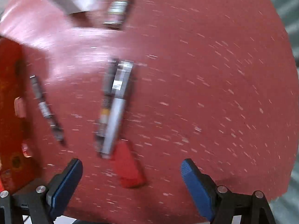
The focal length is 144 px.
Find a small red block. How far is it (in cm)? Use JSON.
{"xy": [128, 166], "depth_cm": 21.5}
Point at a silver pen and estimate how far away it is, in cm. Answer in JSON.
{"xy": [115, 110], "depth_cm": 20.2}
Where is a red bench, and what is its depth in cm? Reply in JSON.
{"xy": [199, 78], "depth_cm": 19.7}
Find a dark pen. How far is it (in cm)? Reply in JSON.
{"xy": [46, 110], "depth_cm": 22.0}
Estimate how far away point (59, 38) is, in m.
0.207
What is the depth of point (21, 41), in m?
0.216
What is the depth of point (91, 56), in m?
0.206
